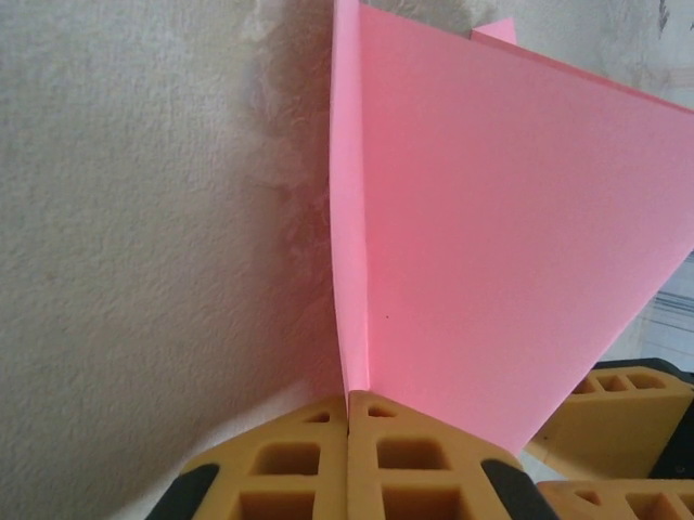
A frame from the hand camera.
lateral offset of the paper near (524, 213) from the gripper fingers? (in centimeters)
Right 4.6 centimeters
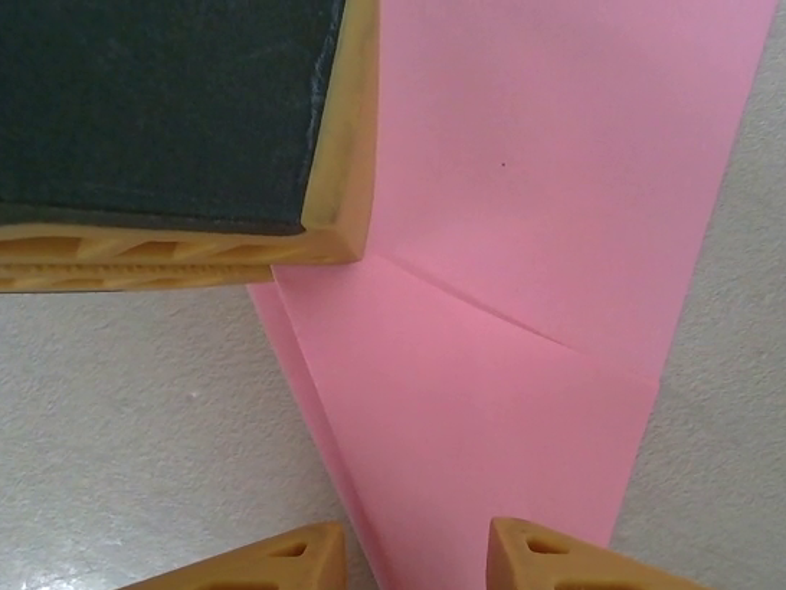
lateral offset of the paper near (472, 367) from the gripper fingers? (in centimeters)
Right 1.1 centimeters
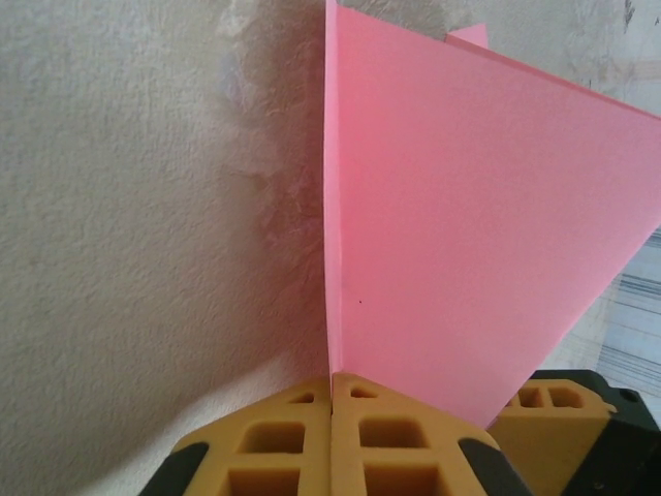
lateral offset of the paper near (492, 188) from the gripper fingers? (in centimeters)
Right 4.9 centimeters
